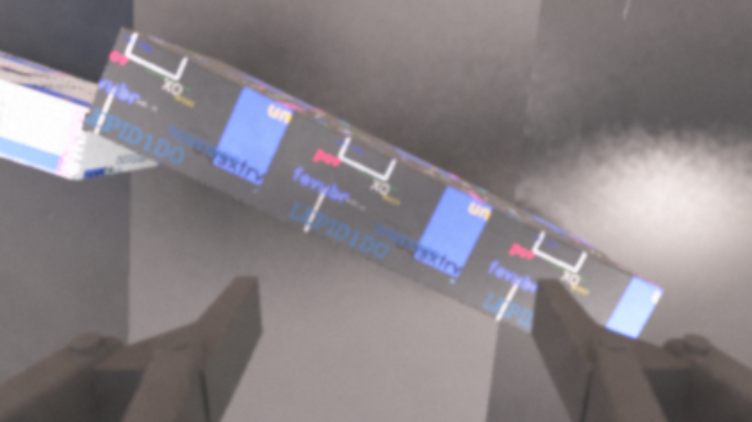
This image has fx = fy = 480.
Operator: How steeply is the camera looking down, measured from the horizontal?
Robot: about 79°
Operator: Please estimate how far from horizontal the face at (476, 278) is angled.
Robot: about 0°
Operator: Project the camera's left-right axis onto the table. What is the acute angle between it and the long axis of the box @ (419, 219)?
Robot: about 25°
